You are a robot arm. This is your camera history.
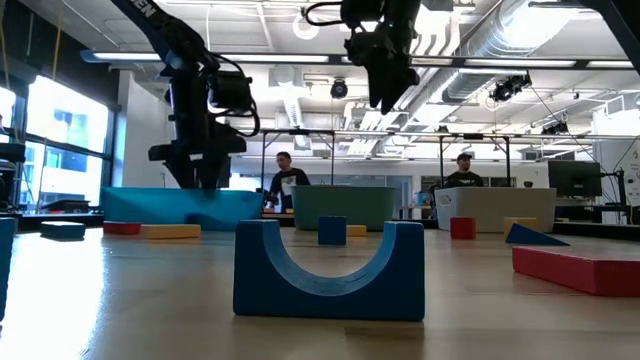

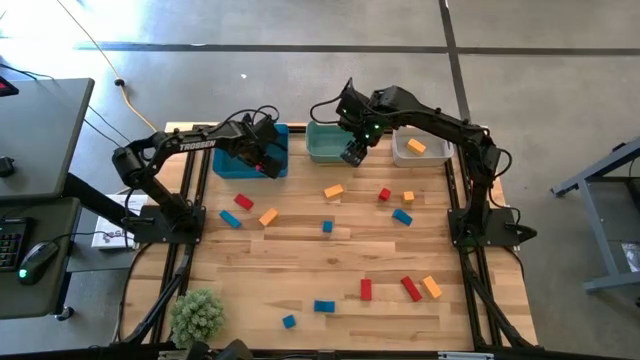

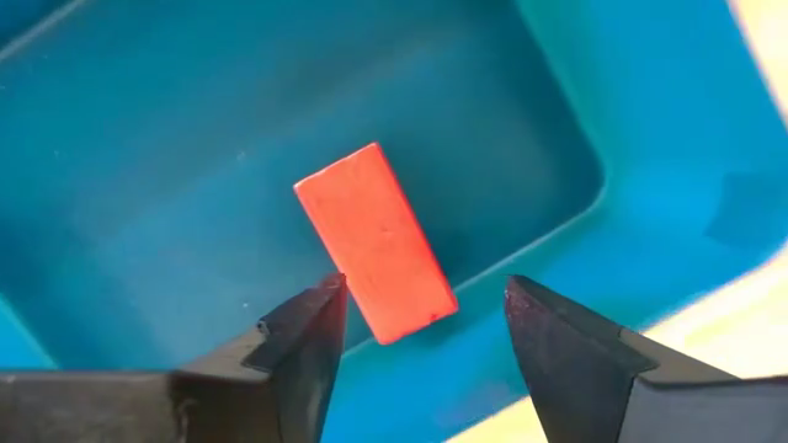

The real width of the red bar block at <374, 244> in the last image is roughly 3 cm.
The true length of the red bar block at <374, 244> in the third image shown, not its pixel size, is 6 cm.
